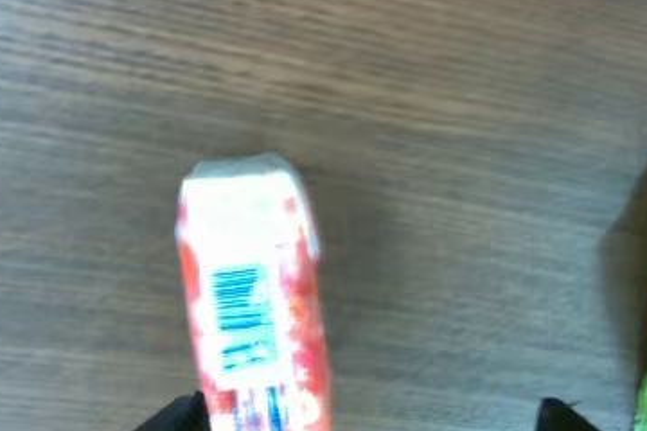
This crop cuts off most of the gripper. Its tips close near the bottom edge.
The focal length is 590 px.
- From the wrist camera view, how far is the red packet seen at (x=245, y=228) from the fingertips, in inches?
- Roughly 2.0 inches.
